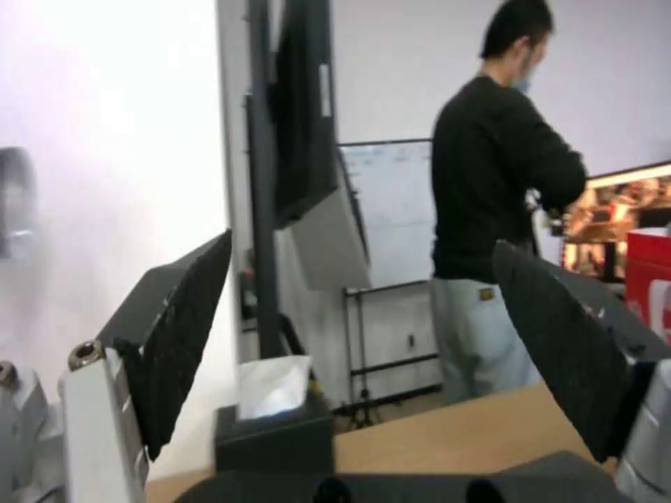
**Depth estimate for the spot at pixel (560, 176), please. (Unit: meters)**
I'd say 1.07 meters.

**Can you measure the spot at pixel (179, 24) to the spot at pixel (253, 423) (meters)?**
approx 0.59 meters

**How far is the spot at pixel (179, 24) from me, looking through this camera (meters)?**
I'd estimate 0.67 meters.

